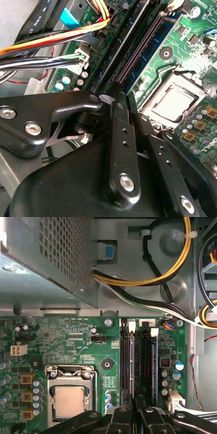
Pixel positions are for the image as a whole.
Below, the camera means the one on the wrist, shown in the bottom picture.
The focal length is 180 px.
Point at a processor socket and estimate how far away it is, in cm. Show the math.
Location: (70, 398)
Edge pixels: (48, 396), (97, 394)
Apparent size = sqrt((97 - 48)^2 + (396 - 394)^2) = 49 px
Real size: about 5.1 cm
Distance from the camera = focal length * real size / apparent size = 180 * 5.1 / 49 = 18.7 cm
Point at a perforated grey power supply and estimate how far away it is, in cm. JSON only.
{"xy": [45, 258], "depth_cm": 6.8}
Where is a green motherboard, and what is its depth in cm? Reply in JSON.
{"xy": [68, 339], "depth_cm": 18.7}
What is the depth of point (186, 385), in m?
0.190
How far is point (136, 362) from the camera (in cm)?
17.3
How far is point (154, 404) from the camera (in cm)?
16.5
